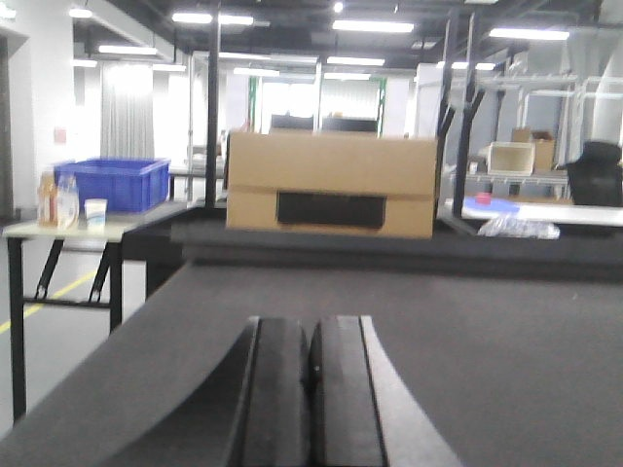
Operator: Is the spot at pixel (359, 327) less than 190 mm away from where the picture was taken? Write 1 for yes and 0 for no.
Robot: 1
Operator: Locate the cup and estimate the distance from the camera (mm). If something is missing from the image, reply NOT_FOUND.
Robot: (95, 214), 1381 mm
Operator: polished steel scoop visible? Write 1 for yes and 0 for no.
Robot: 0
